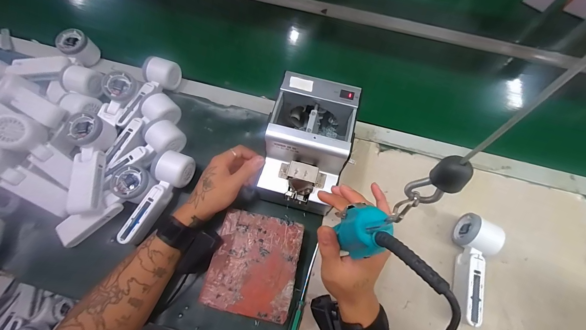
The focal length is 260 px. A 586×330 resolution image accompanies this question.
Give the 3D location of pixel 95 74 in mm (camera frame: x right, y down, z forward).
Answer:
(-382, -174, 499)

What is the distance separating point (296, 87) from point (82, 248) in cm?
45.1

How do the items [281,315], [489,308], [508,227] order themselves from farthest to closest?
[508,227]
[489,308]
[281,315]

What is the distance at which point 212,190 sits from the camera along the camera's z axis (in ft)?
1.29

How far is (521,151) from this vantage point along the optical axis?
4.593ft

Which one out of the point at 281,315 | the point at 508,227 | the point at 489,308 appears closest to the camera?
the point at 281,315

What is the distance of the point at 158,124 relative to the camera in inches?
18.55

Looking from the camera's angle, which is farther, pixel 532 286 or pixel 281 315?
pixel 532 286

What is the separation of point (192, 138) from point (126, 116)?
0.397 ft

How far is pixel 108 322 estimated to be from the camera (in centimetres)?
33.4

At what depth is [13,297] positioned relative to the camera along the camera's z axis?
1.914 ft

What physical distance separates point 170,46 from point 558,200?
1085 millimetres

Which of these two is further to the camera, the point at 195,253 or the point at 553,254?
the point at 553,254

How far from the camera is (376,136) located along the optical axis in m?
0.53

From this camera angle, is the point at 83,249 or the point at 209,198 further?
the point at 83,249

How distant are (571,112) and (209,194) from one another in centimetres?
169.7

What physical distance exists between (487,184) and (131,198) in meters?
0.64

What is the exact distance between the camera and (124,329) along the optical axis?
34.5 centimetres

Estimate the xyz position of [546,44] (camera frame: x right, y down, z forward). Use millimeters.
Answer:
(766, -364, 781)

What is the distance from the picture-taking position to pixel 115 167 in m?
0.44

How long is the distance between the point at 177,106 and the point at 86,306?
0.34 m

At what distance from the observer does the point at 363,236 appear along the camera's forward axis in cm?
22.0

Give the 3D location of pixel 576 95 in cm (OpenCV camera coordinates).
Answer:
(130.9, -32.1, 119.3)
